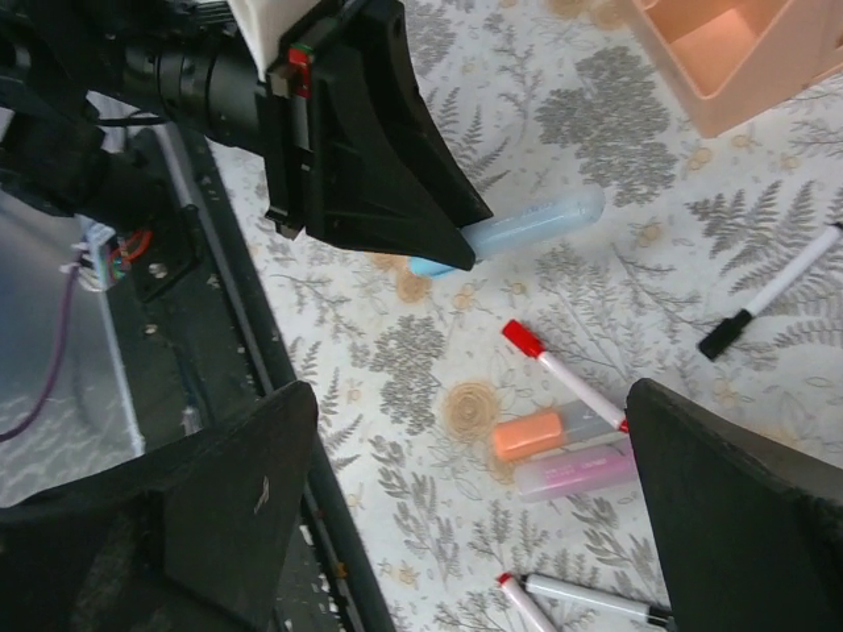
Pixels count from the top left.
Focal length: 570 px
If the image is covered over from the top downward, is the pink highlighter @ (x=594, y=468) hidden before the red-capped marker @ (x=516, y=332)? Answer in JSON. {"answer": "no"}
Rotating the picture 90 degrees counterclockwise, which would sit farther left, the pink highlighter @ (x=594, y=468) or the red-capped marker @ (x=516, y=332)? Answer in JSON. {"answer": "the red-capped marker"}
